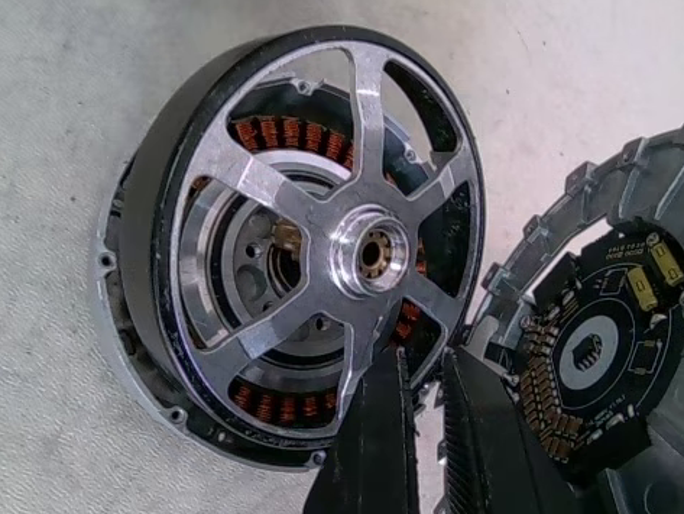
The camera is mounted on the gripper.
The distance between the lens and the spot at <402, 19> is 20.4 cm.
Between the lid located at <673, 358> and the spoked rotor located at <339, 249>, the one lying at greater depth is the spoked rotor.
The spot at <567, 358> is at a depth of 12.0 cm.
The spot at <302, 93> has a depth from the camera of 13.5 cm.
